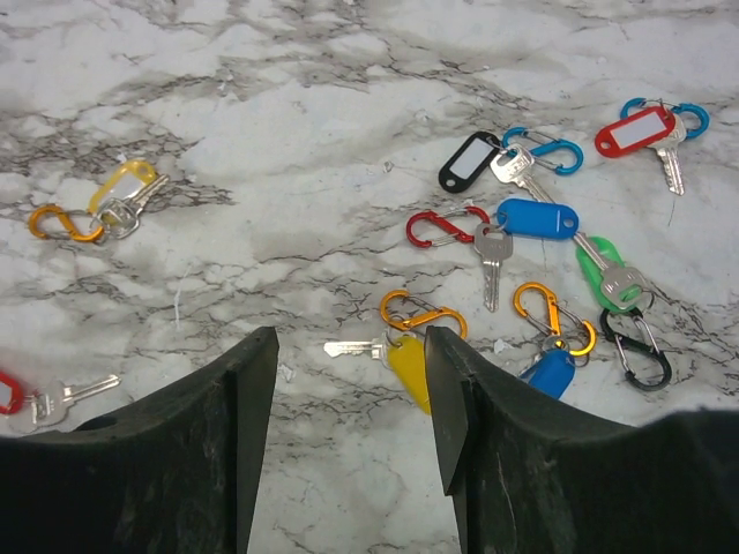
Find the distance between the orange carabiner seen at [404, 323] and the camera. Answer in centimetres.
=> 26.2 cm.
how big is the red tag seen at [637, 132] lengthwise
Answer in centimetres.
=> 5.1 cm.
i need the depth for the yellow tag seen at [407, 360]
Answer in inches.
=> 10.0 in.
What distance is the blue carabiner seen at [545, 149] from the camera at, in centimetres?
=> 28.9 cm.
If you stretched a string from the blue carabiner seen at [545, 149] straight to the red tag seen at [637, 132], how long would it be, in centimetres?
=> 5.9 cm.
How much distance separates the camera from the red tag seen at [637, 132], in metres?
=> 0.286 m.
